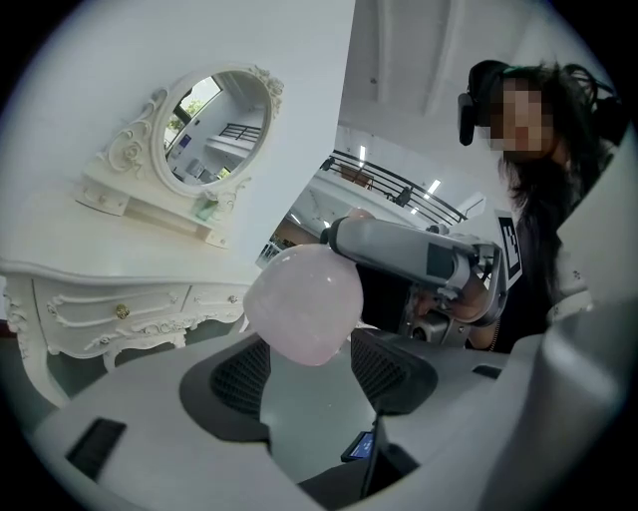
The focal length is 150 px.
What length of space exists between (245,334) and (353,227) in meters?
0.09

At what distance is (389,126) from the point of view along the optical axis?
3.21m

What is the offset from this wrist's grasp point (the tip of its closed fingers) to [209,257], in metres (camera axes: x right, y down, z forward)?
(-0.452, -0.040, 0.433)

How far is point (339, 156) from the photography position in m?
3.61

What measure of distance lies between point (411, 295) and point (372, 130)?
5285 millimetres

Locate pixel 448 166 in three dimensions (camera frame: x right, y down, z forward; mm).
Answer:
(3631, -2472, 3047)

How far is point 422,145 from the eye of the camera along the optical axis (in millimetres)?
3104

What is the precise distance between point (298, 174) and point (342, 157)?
3.35 m

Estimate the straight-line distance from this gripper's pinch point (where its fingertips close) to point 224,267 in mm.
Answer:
604

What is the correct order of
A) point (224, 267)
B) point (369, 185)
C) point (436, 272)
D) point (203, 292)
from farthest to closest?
1. point (369, 185)
2. point (224, 267)
3. point (203, 292)
4. point (436, 272)

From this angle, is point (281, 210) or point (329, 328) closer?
point (329, 328)

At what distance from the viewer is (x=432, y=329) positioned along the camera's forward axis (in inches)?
3.67

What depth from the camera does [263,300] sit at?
0.270 feet

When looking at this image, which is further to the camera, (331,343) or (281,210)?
(281,210)

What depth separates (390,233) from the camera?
3.16 inches

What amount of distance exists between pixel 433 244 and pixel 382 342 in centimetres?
6.3

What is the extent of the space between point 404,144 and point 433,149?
0.83m

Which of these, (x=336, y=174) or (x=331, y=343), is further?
(x=336, y=174)

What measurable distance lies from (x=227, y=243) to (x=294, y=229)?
5818mm

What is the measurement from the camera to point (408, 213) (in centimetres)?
269.8

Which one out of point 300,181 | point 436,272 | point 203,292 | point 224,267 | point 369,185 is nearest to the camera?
point 436,272

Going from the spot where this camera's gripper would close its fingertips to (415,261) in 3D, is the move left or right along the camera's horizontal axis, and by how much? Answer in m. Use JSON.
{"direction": "right", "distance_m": 0.048}

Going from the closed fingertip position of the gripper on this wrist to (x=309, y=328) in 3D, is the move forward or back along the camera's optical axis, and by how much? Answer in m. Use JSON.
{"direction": "back", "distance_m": 0.028}

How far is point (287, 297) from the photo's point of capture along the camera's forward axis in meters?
0.08

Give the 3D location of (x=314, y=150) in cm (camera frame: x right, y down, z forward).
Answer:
(-2.7, -86.0, 109.2)

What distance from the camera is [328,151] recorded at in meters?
1.28

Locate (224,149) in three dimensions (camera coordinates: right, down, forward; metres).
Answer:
(-3.227, -3.666, 4.097)
